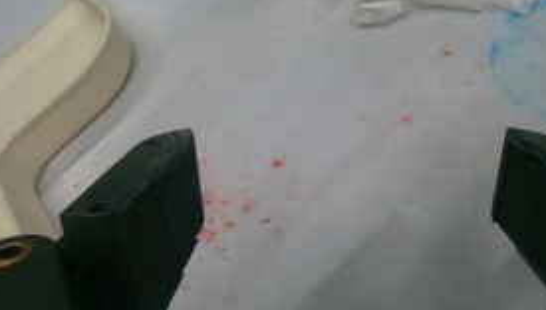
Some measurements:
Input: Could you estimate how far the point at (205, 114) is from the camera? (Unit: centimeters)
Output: 17.7 centimeters
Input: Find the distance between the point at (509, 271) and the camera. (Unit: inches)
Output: 4.0 inches
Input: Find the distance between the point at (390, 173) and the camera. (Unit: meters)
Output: 0.131 meters
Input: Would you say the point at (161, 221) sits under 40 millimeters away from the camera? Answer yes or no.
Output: no
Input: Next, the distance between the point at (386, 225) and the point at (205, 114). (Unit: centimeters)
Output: 8.8 centimeters
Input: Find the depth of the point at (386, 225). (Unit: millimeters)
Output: 123 millimeters
